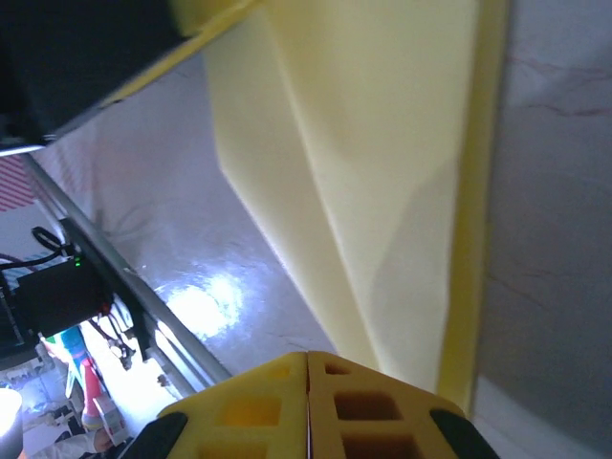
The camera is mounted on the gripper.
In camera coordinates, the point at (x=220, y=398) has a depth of 7 centimeters.
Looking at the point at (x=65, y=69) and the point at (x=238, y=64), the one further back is the point at (x=238, y=64).
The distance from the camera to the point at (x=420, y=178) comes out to 8 centimeters.
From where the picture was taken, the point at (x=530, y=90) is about 6 centimeters away.
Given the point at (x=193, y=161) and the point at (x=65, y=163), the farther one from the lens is the point at (x=65, y=163).
